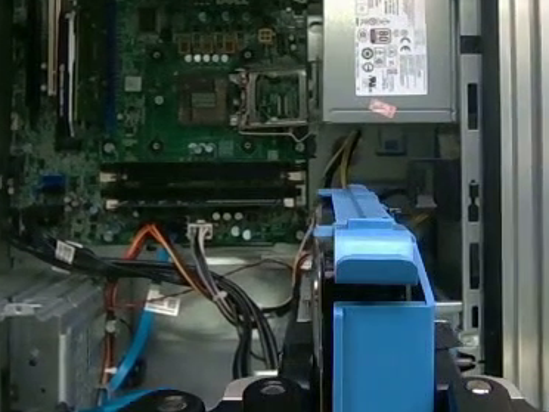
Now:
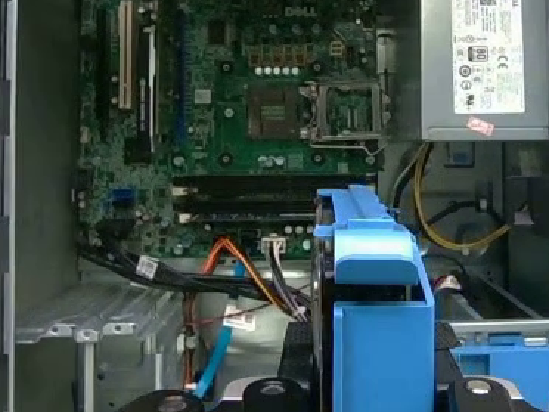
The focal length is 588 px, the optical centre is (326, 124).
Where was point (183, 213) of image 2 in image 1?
[111, 199]
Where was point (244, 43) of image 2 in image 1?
[175, 31]
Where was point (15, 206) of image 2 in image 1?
out of view
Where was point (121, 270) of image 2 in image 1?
[41, 255]
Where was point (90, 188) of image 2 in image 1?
[20, 174]
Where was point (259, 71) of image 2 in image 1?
[188, 59]
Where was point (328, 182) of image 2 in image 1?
[260, 169]
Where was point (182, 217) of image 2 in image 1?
[109, 204]
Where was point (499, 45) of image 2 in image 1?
[402, 27]
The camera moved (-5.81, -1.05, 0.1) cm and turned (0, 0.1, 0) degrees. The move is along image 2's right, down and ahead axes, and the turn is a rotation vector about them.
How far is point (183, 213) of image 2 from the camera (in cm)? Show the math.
In image 1: (111, 199)
Lens distortion: small
Corrected for the turn = (111, 199) rotated by (0, -0.1, 0) degrees = (110, 199)
Disparity in x = 110 − 183 = -73 px
Pixels from centre = 110 − 326 = -216 px
Depth = (focal length × move right − pixels from centre × move ahead) / disparity = (588 × (-5.81) − (-216) × 0.1) / (-73) = (-3416.28 − (-21.6)) / (-73) = -3394.68 / (-73) = 46.5 cm
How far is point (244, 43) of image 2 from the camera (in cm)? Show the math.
In image 1: (175, 31)
Lens distortion: small
Corrected for the turn = (175, 31) rotated by (0, -0.1, 0) degrees = (174, 31)
Disparity in x = 174 − 244 = -70 px
Pixels from centre = 174 − 326 = -152 px
Depth = (focal length × move right − pixels from centre × move ahead) / disparity = (588 × (-5.81) − (-152) × 0.1) / (-70) = (-3416.28 − (-15.2)) / (-70) = -3401.08 / (-70) = 48.6 cm
